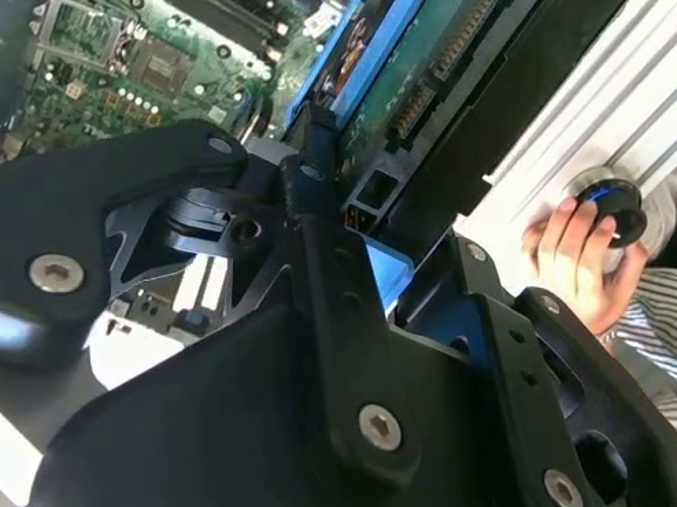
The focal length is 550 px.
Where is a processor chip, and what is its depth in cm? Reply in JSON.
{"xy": [161, 66], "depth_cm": 44.3}
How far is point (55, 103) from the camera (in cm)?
45.7
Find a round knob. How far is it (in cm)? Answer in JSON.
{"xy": [599, 185], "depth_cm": 49.3}
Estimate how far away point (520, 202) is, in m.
0.533
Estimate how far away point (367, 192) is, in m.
0.126
